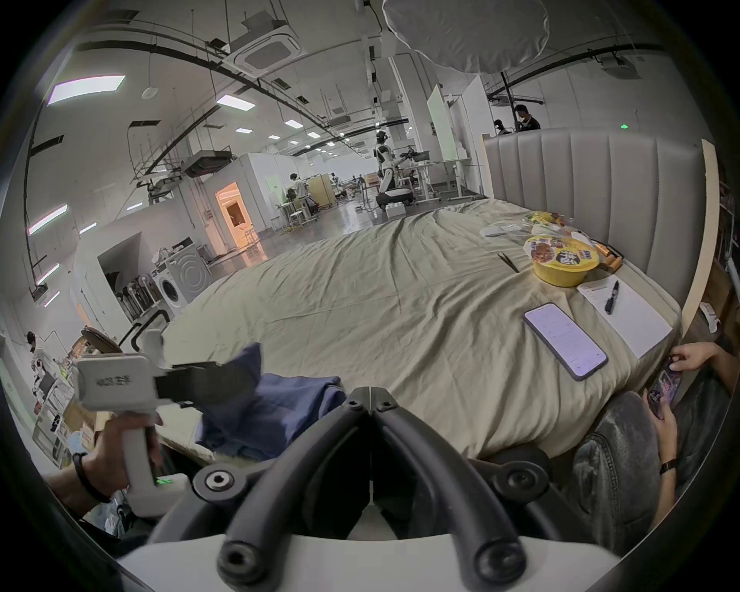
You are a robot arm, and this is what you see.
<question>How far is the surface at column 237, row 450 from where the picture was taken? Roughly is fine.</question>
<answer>Roughly 23 cm from the viewpoint.</answer>
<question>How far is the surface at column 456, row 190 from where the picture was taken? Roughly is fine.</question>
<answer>Roughly 412 cm from the viewpoint.</answer>
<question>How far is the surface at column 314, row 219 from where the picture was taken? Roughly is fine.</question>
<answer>Roughly 580 cm from the viewpoint.</answer>
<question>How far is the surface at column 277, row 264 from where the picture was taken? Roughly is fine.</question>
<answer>Roughly 109 cm from the viewpoint.</answer>
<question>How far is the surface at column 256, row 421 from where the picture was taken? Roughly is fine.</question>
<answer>Roughly 25 cm from the viewpoint.</answer>
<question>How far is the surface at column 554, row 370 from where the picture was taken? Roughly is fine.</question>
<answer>Roughly 23 cm from the viewpoint.</answer>
